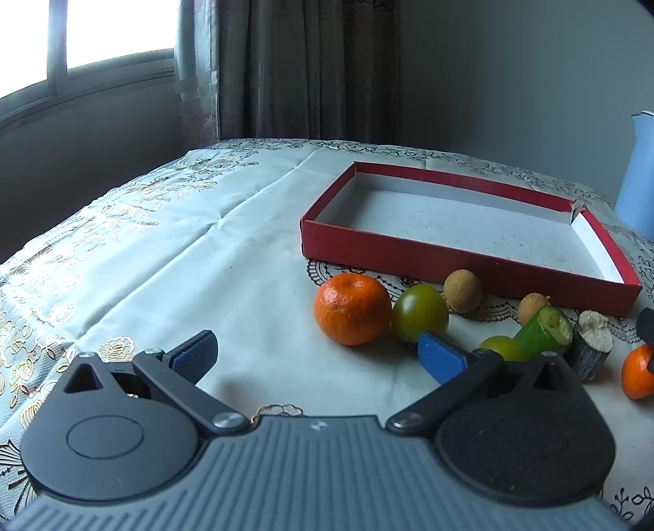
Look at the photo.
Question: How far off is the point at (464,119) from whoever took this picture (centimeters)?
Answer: The camera is 103.5 centimeters from the point at (464,119).

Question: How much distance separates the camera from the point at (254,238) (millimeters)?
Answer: About 279 millimeters from the camera.

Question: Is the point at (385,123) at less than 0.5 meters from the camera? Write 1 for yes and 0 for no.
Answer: 0

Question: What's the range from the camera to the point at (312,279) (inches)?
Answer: It's roughly 9.0 inches from the lens.

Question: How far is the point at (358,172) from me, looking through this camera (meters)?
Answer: Maybe 0.380 meters.

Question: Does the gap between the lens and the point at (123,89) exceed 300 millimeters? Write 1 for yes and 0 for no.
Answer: 1

